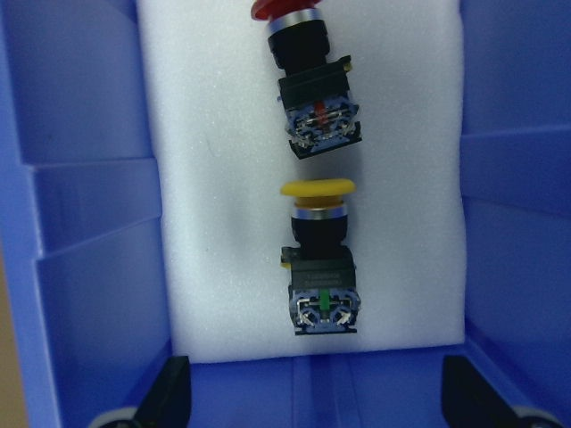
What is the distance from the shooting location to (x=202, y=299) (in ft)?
0.788

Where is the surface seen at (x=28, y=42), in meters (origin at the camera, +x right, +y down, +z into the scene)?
(-0.085, -0.057, 0.134)

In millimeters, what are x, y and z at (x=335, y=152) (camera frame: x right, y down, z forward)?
(26, -35, 228)

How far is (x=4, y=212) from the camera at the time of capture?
0.421 feet

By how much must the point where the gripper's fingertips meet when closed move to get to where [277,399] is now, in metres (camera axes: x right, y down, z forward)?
(-0.018, 0.037, 0.052)

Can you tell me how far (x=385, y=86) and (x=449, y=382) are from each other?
0.150 metres

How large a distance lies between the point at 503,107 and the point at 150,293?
0.192 m

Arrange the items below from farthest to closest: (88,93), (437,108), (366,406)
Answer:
(437,108) > (366,406) > (88,93)

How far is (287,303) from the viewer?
239 millimetres

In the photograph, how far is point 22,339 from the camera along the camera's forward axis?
132 mm

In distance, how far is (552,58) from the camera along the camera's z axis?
148 millimetres

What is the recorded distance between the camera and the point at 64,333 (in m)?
0.142

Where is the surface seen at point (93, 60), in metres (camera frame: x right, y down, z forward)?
(-0.082, -0.066, 0.175)

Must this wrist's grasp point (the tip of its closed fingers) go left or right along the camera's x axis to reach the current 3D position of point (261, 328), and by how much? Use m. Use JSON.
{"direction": "left", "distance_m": 0.028}

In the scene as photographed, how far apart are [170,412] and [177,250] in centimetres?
12.4

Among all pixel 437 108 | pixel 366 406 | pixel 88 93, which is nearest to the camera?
pixel 88 93

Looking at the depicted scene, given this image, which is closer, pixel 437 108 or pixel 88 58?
pixel 88 58

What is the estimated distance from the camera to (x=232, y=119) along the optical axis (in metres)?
0.227

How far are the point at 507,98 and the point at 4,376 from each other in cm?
34.9

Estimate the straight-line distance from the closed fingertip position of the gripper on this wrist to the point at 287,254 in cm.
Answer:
7.2

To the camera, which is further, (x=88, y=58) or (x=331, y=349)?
(x=331, y=349)

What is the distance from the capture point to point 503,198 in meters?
0.185

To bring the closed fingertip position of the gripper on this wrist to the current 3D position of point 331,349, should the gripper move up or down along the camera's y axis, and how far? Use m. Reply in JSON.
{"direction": "down", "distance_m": 0.021}

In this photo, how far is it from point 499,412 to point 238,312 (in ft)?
0.512

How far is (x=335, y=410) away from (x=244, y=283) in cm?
8.3

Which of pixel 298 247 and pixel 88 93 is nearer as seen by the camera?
pixel 88 93

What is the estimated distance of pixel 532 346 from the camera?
171 millimetres
